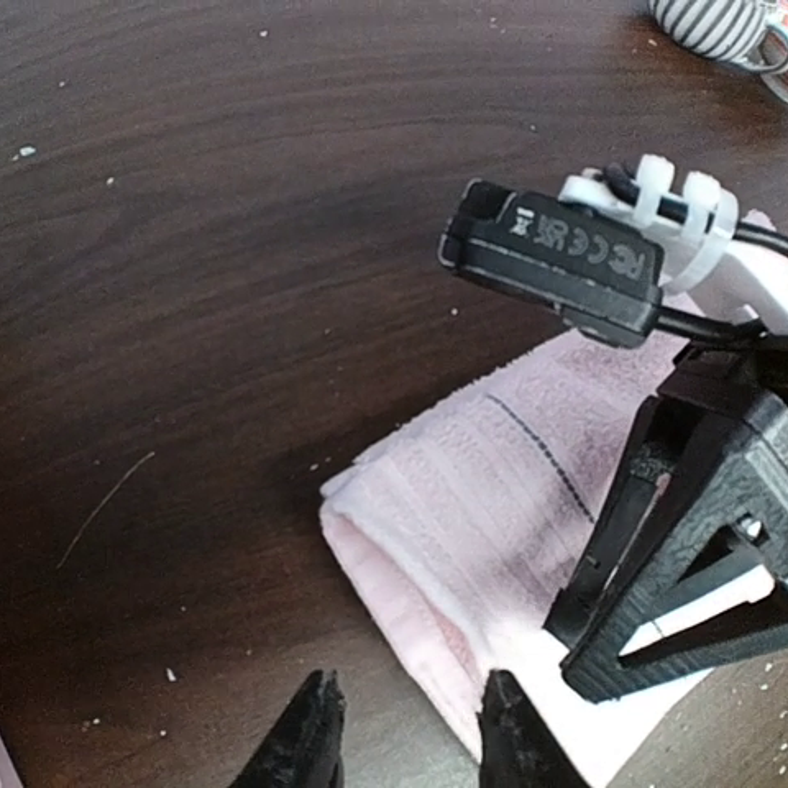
does the gripper need to shift right to line up with the light pink terry towel at (x=458, y=524)
yes
alignment move for the striped mug at (x=724, y=32) (centimetres)?
right by 22.6 and up by 21.6
Compute the distance along the gripper's forward axis from the finger tips to the striped mug at (x=724, y=32). [centimetres] Number only.
31.3
How far does the hand need to go straight ahead to be even with the light pink terry towel at (x=458, y=524) (centimetres)? Number only.
7.9
